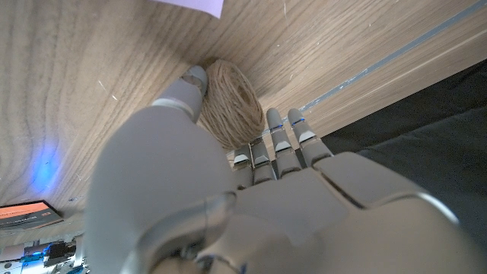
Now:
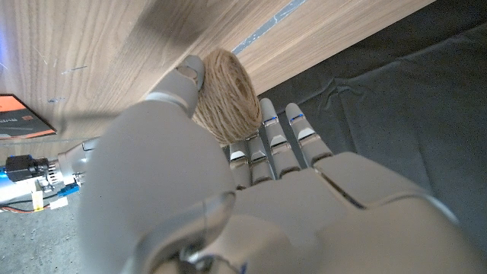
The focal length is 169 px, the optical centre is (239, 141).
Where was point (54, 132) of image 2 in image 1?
[62, 219]
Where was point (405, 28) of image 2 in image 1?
[365, 125]
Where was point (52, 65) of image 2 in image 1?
[84, 180]
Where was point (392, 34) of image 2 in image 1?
[357, 129]
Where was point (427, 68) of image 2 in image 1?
[390, 158]
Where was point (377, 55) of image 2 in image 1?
[349, 144]
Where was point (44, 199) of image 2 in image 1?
out of view
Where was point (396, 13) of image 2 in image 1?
[355, 117]
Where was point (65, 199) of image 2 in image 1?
out of view
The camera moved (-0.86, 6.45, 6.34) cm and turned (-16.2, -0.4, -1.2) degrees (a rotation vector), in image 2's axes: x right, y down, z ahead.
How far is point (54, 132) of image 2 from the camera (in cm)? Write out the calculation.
In image 1: (62, 219)
Lens distortion: small, but non-square pixels can throw off triangulation
Estimated depth ~ 39.8 cm
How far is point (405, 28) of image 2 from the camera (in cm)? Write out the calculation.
In image 1: (365, 125)
Lens distortion: small, but non-square pixels can throw off triangulation
Estimated depth ~ 36.3 cm
